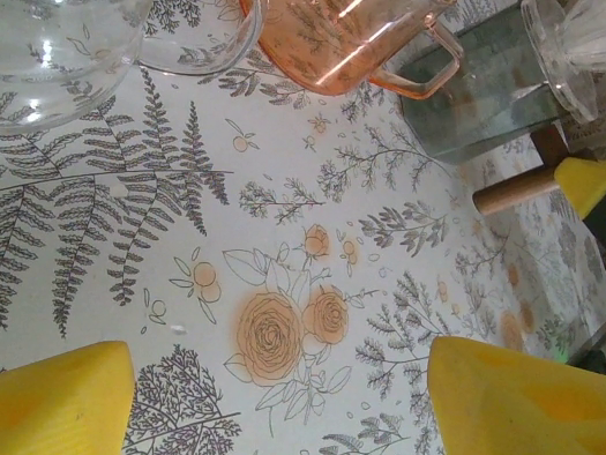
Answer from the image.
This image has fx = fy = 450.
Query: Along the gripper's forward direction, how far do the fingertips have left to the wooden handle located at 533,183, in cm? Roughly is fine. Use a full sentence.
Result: The gripper's remaining advance to be level with the wooden handle located at 533,183 is 21cm.
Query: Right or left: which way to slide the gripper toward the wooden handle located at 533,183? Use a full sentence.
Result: For alignment with the wooden handle located at 533,183, the direction of travel is right.
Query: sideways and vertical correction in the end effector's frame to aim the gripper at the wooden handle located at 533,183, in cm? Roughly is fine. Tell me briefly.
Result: The gripper should go 18cm to the right and 5cm down.
